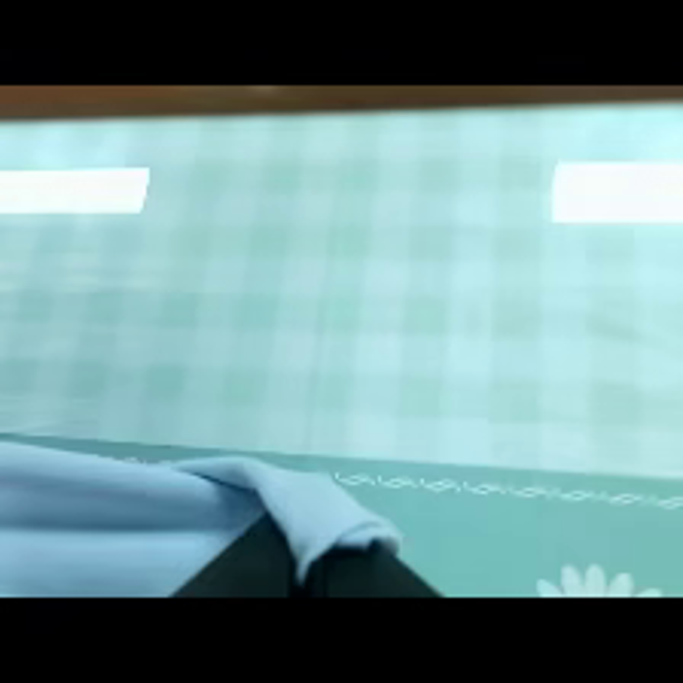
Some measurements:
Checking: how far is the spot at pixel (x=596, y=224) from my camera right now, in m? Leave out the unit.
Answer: 0.631
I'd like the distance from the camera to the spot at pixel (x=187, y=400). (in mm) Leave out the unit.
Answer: 639
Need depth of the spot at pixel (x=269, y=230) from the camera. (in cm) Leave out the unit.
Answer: 68.7
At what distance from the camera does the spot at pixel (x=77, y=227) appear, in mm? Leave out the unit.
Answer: 727
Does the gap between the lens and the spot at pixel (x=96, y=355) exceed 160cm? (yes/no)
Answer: no
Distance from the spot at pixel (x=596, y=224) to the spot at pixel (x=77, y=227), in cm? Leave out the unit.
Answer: 50.7
